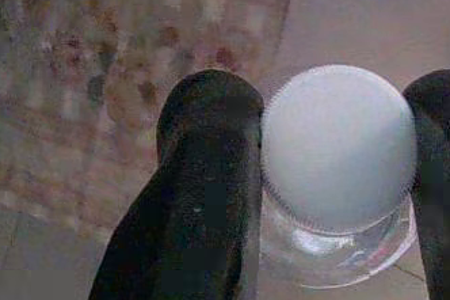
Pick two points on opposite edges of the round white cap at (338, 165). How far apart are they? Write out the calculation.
Physical span ≈ 2.7 cm
Opposite edges: (338, 65), (338, 232)
Span in the image = 232 − 65 = 167 px
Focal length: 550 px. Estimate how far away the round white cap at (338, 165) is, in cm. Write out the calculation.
Distance = focal length × physical span ÷ span in the image = 550 × 2.7 ÷ 167 = 8.9 cm
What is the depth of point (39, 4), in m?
0.711
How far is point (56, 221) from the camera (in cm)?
76.4
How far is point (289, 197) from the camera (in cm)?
8.7
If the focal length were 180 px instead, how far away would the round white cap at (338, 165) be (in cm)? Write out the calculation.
Distance = focal length × physical span ÷ span in the image = 180 × 2.7 ÷ 167 = 2.9 cm
